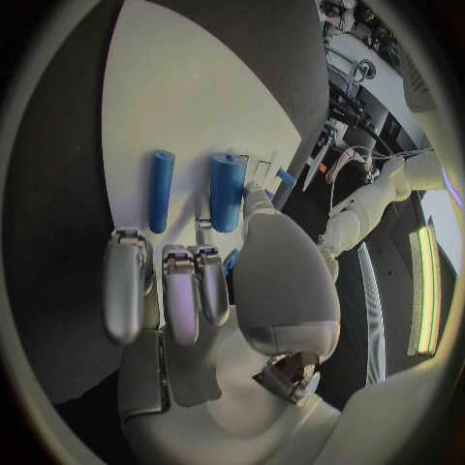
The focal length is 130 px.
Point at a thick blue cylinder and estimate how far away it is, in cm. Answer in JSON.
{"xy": [162, 169], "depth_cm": 7.0}
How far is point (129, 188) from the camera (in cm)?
7.1
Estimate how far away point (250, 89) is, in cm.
9.7
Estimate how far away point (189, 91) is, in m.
0.065
